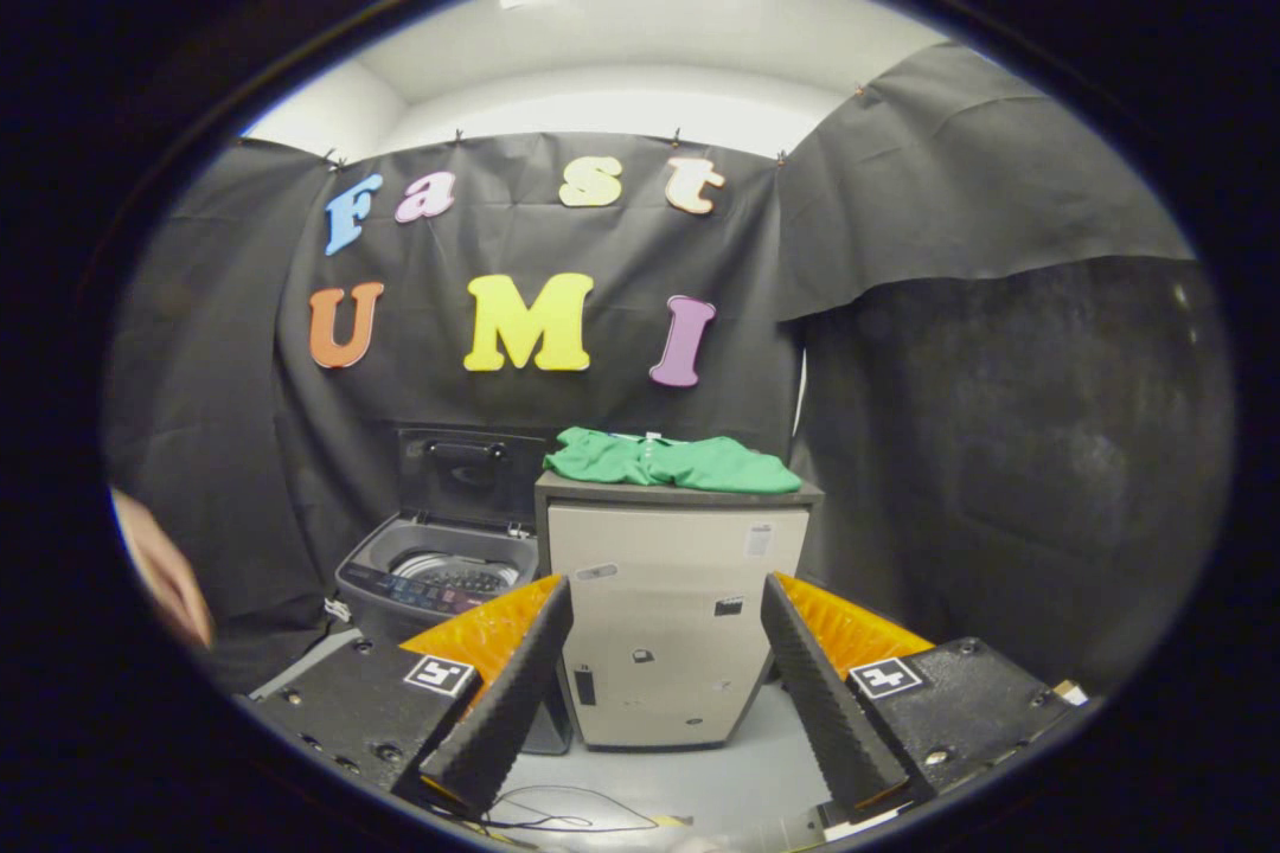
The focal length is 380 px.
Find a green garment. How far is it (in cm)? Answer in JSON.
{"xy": [674, 461], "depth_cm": 54.0}
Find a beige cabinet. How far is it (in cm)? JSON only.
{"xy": [671, 616], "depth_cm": 52.7}
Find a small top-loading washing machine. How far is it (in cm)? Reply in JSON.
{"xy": [440, 577], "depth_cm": 64.6}
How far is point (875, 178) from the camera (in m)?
0.541
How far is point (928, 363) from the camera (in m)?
0.590
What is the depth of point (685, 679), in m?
0.578
